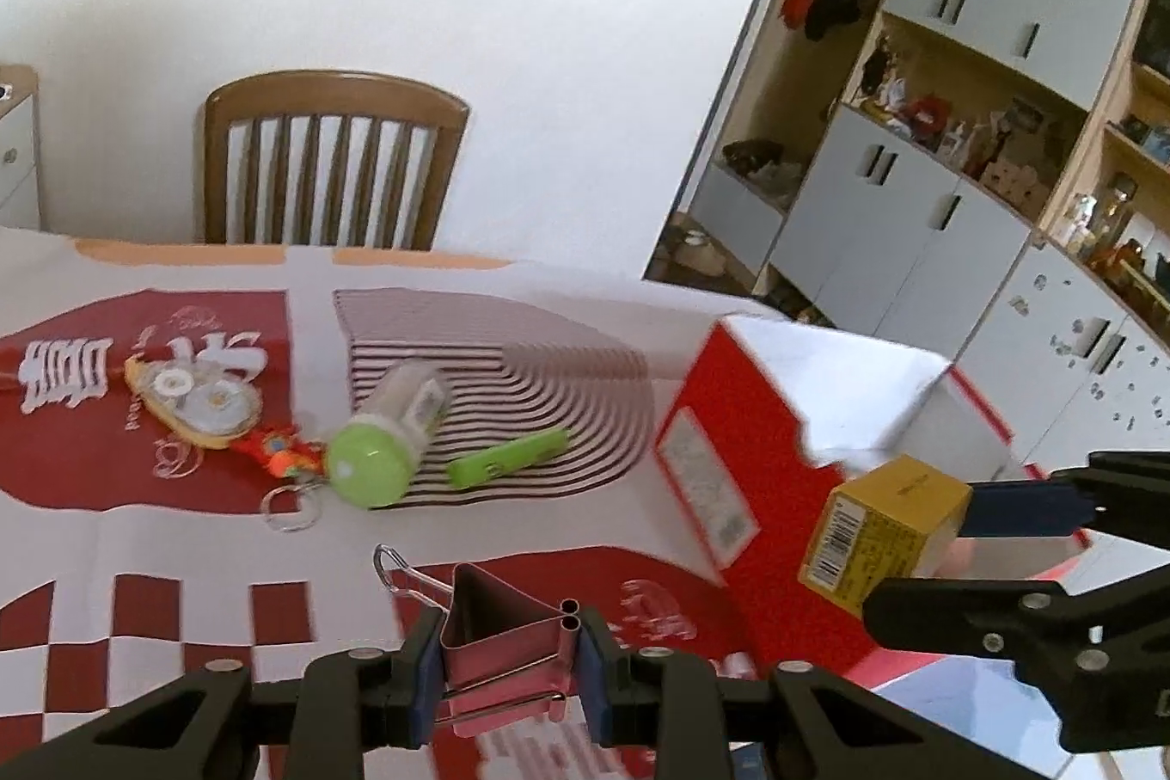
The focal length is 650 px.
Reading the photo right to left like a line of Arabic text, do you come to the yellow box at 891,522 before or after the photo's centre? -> before
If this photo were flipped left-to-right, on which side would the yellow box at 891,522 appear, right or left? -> left
